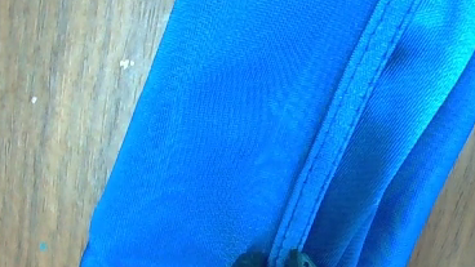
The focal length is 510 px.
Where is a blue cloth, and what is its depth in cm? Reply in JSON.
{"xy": [349, 19], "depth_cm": 12.0}
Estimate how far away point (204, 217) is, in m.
0.14
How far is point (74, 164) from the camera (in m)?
0.15
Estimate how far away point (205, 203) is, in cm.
14.0
